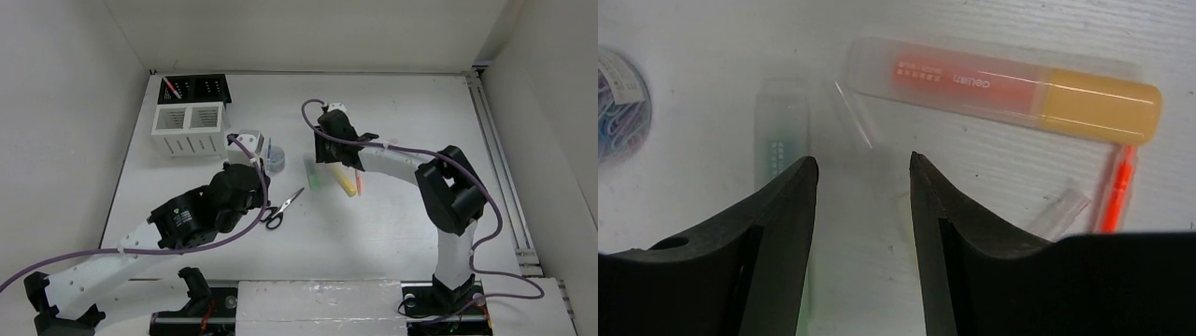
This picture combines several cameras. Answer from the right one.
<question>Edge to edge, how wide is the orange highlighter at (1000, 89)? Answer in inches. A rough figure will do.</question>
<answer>Somewhere near 1 in.</answer>
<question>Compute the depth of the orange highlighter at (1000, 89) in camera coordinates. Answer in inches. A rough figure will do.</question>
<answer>Maybe 6 in.</answer>
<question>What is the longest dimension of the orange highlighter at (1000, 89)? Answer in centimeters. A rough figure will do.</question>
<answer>Roughly 12 cm at its longest.</answer>
